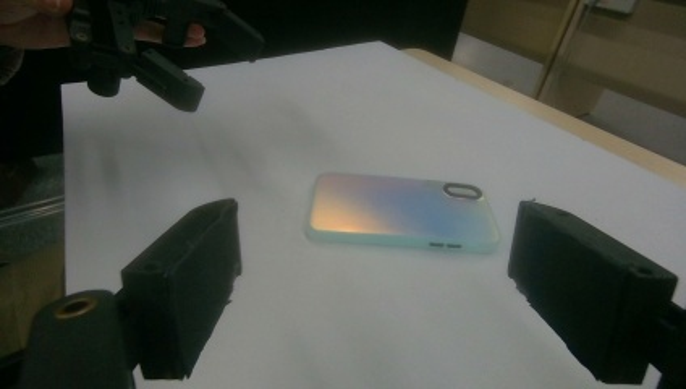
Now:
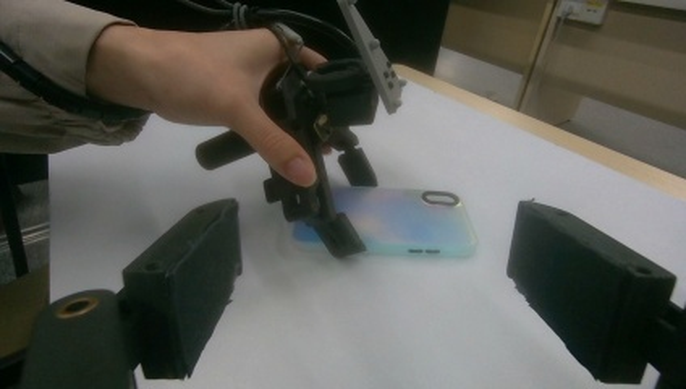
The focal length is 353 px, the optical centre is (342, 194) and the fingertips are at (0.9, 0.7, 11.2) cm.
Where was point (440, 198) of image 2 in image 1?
[462, 191]
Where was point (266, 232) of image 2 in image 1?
[280, 219]
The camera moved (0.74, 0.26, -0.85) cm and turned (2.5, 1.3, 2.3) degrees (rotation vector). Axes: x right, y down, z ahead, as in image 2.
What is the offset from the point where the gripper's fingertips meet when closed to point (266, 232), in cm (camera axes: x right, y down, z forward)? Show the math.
In image 1: (280, 219)
Lens distortion: small
Without the rotation = (280, 219) rotated by (-2.5, -1.3, -2.3) degrees = (273, 237)
Shift in x = 273 − 266 = 7 px, too small to triangulate
Depth ≈ 28.7 cm
Right of the camera = (x − centre x) × depth / focal length = (266 − 342) × 28.7 / 353 = -6.2 cm
Down from the camera = (y − centre y) × depth / focal length = (232 − 194) × 28.7 / 353 = 3.1 cm
Offset = (right, down, depth) − fingertips = (-6.2, 3.1, 28.7) − (0.9, 0.7, 11.2) = (-7.1, 2.4, 17.5) cm
Between the fingers? no
